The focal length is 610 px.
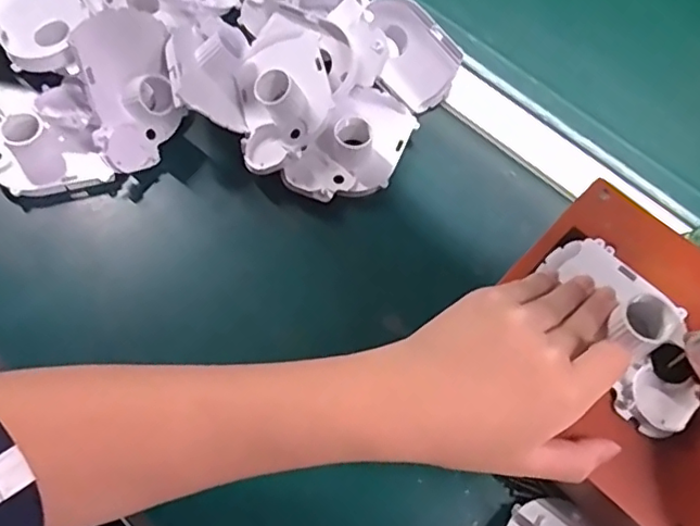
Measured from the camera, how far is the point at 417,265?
418 millimetres

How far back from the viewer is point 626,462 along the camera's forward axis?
29.8 cm

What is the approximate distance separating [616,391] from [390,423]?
0.405 ft

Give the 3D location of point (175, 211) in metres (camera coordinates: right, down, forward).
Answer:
(-0.121, -0.036, 0.425)

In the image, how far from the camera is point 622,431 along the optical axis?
0.300 meters

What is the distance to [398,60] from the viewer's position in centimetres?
45.6

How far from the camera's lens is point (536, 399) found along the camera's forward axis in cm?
25.8

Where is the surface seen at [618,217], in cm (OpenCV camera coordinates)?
(15.5, -2.6, 34.9)

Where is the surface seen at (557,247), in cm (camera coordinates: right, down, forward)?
(11.6, -0.9, 33.8)

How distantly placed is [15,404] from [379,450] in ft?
0.542

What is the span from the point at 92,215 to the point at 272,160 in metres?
0.128

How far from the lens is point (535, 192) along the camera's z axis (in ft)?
1.406

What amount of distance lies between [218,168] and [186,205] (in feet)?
0.115

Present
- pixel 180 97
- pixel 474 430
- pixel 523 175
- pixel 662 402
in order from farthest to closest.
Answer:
1. pixel 523 175
2. pixel 180 97
3. pixel 662 402
4. pixel 474 430

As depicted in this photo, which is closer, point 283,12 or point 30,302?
point 30,302

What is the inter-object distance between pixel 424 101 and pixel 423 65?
1.08 inches

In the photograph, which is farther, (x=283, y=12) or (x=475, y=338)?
(x=283, y=12)

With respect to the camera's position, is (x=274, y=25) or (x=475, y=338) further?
(x=274, y=25)

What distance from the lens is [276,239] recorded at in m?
0.422

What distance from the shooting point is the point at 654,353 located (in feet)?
1.026

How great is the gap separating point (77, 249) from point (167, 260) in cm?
5.8

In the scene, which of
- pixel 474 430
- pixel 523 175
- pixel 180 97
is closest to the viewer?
pixel 474 430

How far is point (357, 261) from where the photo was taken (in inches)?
16.57
